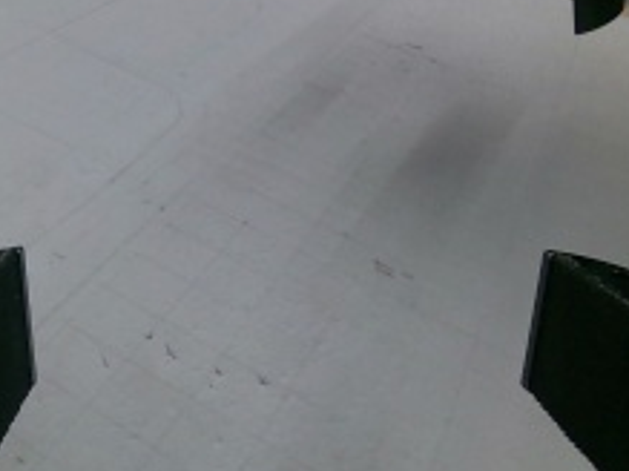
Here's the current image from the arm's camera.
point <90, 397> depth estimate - 18 centimeters.
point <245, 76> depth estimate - 33 centimeters.
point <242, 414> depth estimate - 19 centimeters.
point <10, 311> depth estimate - 9 centimeters.
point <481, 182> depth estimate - 31 centimeters.
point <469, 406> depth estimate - 21 centimeters.
